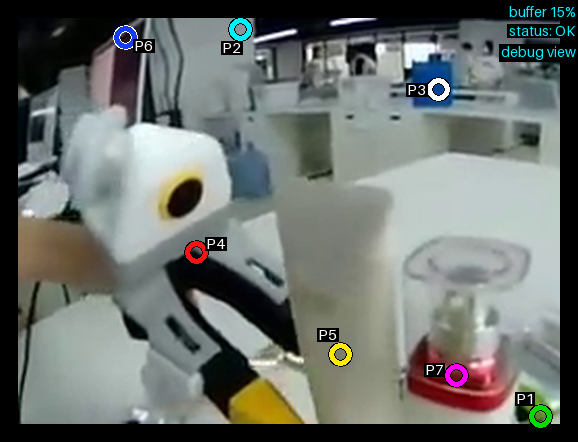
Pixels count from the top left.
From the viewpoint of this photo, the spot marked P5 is 17.0 centimeters away.
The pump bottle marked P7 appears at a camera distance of 12.9 centimeters.
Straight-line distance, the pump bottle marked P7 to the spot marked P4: 16.4 centimeters.
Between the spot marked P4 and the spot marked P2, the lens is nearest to the spot marked P4.
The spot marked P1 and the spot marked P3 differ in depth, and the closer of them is the spot marked P1.
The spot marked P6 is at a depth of 67.4 centimeters.
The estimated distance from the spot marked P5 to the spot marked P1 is 17.9 centimeters.
